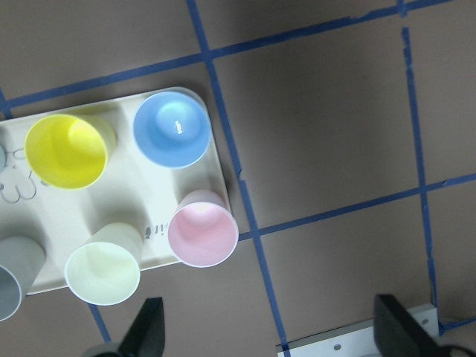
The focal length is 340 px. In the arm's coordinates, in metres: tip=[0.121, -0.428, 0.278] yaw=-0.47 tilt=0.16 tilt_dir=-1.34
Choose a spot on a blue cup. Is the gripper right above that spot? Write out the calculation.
Blue cup: pixel (172, 128)
Going straight down, the gripper lands at: (227, 172)
Gap right in the picture ≈ -0.061 m
Gap up in the picture ≈ 0.062 m
Picture right, in the arm's axes = (cos(yaw), sin(yaw)) = (cos(-0.47), sin(-0.47)) = (0.892, -0.453)
Picture up, in the arm's axes = (-sin(yaw), cos(yaw)) = (0.453, 0.892)
Move = gap right × picture right + gap up × picture up = -0.061 × (0.892, -0.453) + 0.062 × (0.453, 0.892) = (-0.026, 0.083) m
Goal = tip + move = (0.121, -0.428) + (-0.026, 0.083) = (0.095, -0.345) m
Distance to move = √((-0.026)² + 0.083²) = 0.087 m
Lined up (within 0.02 m)? 0.087 ≥ 0.02, so no
